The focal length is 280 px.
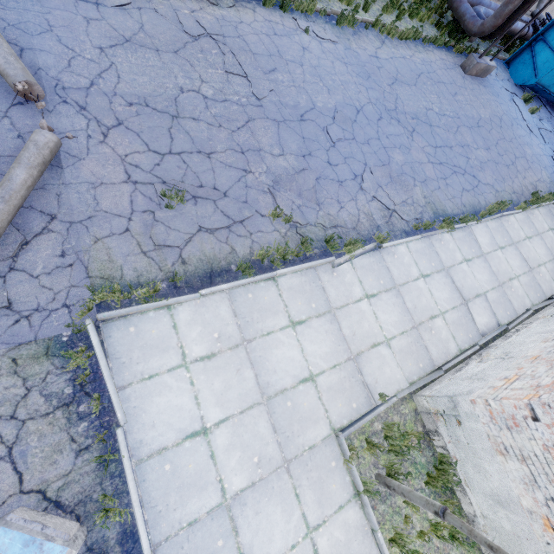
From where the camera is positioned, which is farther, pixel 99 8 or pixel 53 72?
pixel 99 8

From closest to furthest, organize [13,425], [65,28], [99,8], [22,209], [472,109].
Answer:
[13,425]
[22,209]
[65,28]
[99,8]
[472,109]

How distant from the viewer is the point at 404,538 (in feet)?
14.6

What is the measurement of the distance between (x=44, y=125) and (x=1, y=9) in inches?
123

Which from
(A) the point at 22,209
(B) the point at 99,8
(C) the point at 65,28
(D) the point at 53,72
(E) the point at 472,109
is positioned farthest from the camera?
(E) the point at 472,109

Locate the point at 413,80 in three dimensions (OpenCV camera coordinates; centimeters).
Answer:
(529, -761, 1075)

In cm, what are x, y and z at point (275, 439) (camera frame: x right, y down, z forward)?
(-2, 262, 447)

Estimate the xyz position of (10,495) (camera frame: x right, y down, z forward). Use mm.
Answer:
(-3080, 2529, 3205)

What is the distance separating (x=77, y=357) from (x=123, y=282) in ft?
4.31

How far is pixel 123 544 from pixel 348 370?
13.4 feet

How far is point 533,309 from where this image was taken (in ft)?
26.9

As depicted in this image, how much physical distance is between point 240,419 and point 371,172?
22.9 ft

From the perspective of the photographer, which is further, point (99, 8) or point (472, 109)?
point (472, 109)

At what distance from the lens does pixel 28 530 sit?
2.85 meters

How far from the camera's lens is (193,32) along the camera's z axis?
7.00m

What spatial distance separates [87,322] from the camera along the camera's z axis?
12.9 feet

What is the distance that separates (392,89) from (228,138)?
7290 mm

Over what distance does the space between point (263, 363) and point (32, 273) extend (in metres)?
3.76

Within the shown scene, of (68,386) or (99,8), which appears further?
(99,8)

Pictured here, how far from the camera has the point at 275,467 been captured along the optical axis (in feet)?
14.2

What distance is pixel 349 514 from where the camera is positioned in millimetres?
4492

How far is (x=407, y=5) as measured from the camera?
43.6 feet

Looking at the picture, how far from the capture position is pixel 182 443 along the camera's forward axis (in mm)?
3986
